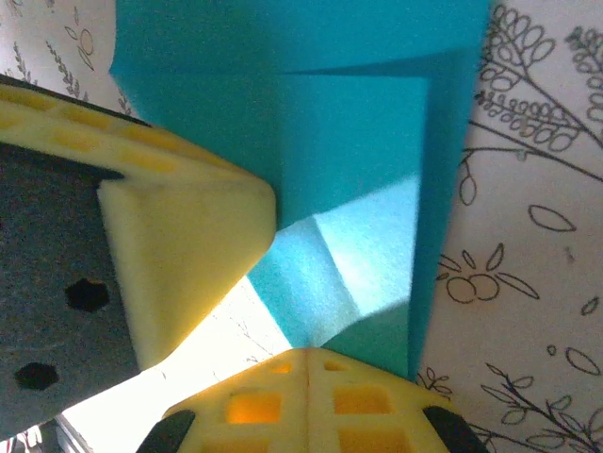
Tell me if the spot at pixel (458, 394) is beyond 6.7 in from the camera. -> No
How far apart, point to point, are the spot at pixel (220, 71) and the spot at pixel (398, 337)? Tell me briefly. -> My estimate is 2.7 in.
how far is it the spot at pixel (299, 370) to the spot at pixel (219, 256)
Tell me briefly. -> They're about 1.2 in apart.
From where this photo was taken, how far away is the spot at pixel (260, 270)? Tell me briefly. -> 3.7 in.
Of the two, the spot at pixel (220, 71) and the spot at pixel (25, 69), which is closest to the camera? Tell me briefly. -> Looks like the spot at pixel (220, 71).
From this vantage point, how far off is the spot at pixel (398, 337)? Tell me briefly. -> 2.9 in or so.
The spot at pixel (458, 394) and the spot at pixel (260, 270): distance? Tell me briefly. -> About 2.1 in, straight-line.
Tell me how far into the scene the spot at pixel (219, 256) sits, measured from the camera. Tell me briefly. -> Around 2.8 in.
